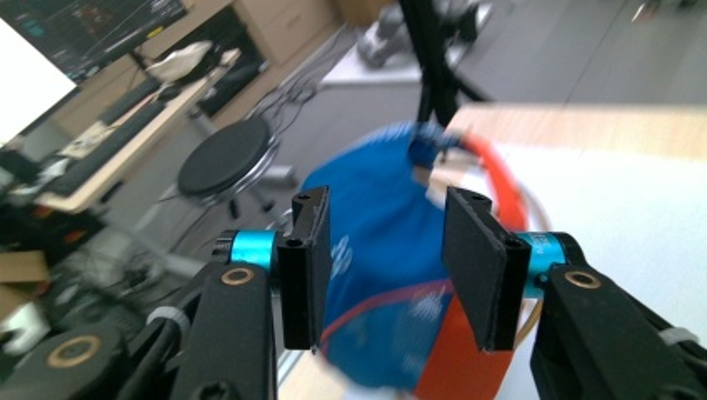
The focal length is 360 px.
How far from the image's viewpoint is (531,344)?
326mm

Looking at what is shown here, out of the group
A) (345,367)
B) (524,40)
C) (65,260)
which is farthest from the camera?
(65,260)

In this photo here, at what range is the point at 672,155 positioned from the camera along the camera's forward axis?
1.338 ft

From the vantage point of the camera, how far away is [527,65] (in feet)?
5.401

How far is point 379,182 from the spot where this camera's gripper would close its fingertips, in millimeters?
61

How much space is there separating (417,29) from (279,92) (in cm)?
161.3

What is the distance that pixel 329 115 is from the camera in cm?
207.0

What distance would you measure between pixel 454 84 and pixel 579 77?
0.587m

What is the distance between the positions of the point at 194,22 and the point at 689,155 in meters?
2.461

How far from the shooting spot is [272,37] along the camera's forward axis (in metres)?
2.567

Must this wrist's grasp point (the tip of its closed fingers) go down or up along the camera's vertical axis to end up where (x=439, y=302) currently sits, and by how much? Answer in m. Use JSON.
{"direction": "down", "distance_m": 0.033}

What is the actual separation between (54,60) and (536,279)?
1676 millimetres

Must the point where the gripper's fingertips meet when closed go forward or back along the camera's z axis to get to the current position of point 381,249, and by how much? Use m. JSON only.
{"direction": "forward", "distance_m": 0.042}

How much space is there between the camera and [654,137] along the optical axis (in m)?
0.433

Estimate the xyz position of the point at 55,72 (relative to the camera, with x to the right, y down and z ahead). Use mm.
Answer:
(-999, -428, 1204)

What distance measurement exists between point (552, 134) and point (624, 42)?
4.610 ft

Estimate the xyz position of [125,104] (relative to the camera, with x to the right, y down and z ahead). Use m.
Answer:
(-0.906, -0.381, 1.428)

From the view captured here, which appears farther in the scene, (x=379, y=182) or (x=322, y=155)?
(x=322, y=155)

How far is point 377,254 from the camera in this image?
0.507ft

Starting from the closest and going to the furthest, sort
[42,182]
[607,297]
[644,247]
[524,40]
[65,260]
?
1. [607,297]
2. [644,247]
3. [42,182]
4. [524,40]
5. [65,260]

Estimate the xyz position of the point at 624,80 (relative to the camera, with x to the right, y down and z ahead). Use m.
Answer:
(1.016, -0.448, 1.347)

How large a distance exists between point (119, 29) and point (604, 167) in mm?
1631

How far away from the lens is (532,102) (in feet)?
4.842

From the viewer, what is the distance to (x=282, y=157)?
6.468 feet

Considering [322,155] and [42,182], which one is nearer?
[42,182]

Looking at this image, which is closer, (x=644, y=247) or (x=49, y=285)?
(x=644, y=247)

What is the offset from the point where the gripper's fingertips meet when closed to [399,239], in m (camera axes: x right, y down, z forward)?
(0.010, 0.009, 0.042)
